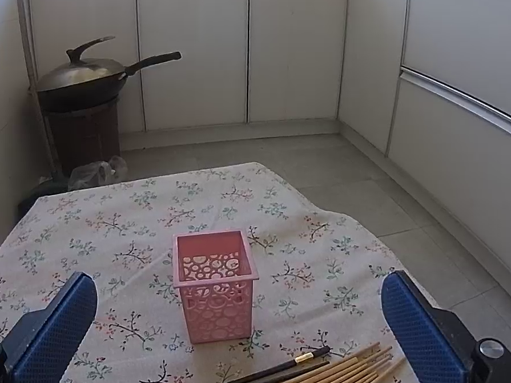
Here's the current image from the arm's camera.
Q1. Which is the closer of the two, the black chopstick at (255, 381) or the pink lattice holder?
A1. black chopstick

Q2. What's the grasp width for the pink lattice holder, in meters? No need to be exact. Number only.
A2. 0.07

Q3. Compute the norm of the vector from the pink lattice holder at (213, 262) to the black chopstick at (255, 381). Answer in meters. No need to be exact. Number only.
A3. 0.13

